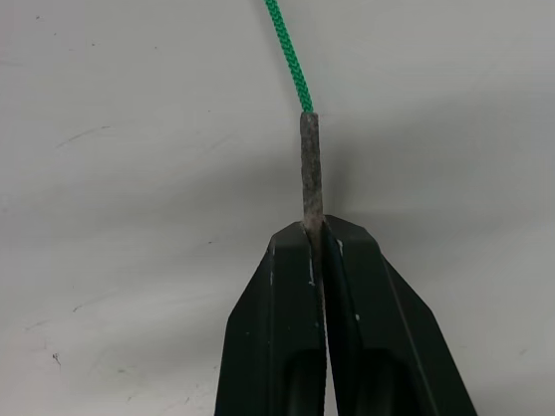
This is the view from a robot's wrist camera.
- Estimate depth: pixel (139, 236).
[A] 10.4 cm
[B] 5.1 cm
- A
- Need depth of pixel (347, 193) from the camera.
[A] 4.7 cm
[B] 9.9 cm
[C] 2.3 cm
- B
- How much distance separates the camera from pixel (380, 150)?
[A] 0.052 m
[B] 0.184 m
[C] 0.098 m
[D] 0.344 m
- C
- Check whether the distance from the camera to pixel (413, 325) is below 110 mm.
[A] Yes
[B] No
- A
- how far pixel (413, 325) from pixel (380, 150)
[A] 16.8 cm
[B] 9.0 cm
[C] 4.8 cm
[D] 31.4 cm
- C
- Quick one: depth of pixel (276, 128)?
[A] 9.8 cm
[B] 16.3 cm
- A
